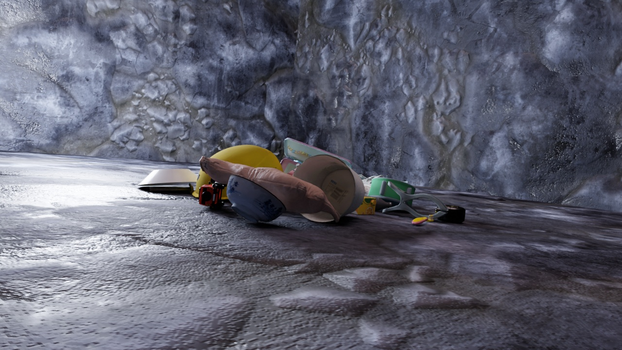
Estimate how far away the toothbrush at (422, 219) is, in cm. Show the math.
Edge pixels: (411, 222), (433, 218)
Physical size parallel to the image plane ≈ 5.0 cm
Size in pixels = √((433 − 411)² + (222 − 218)²) = 22 px
Focal length ≈ 450 px
Distance = focal length × physical size / size in pixels = 450 × 5.0 / 22 = 102.3 cm
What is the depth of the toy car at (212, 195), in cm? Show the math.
Edge pixels: (215, 181), (215, 209)
Physical size parallel to the image plane ≈ 5.8 cm
Size in pixels = 209 − 181 = 28 px
Distance = focal length × physical size / size in pixels = 450 × 5.8 / 28 = 93.2 cm
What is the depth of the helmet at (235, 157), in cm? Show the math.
Edge pixels: (191, 194), (271, 151)
Physical size parallel to the image plane ≈ 22.9 cm
Size in pixels = √((271 − 191)² + (194 − 151)²) = 91 px
Distance = focal length × physical size / size in pixels = 450 × 22.9 / 91 = 113.2 cm
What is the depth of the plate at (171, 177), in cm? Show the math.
Edge pixels: (139, 183), (196, 179)
Physical size parallel to the image plane ≈ 15.4 cm
Size in pixels = √((196 − 139)² + (183 − 179)²) = 57 px
Distance = focal length × physical size / size in pixels = 450 × 15.4 / 57 = 121.6 cm
